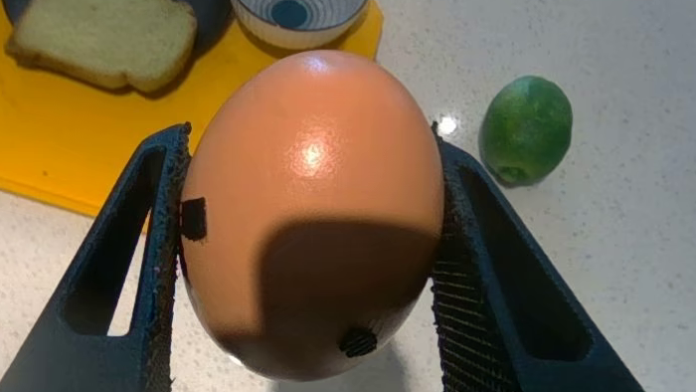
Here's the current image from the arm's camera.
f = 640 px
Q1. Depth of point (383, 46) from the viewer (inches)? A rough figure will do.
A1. 22

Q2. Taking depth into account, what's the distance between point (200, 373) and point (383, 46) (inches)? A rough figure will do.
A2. 12

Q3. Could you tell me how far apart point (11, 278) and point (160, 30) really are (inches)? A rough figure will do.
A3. 9

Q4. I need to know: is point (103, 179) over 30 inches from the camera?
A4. No.

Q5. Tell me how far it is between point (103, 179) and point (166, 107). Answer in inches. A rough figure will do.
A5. 3

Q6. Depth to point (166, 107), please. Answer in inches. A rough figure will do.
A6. 20

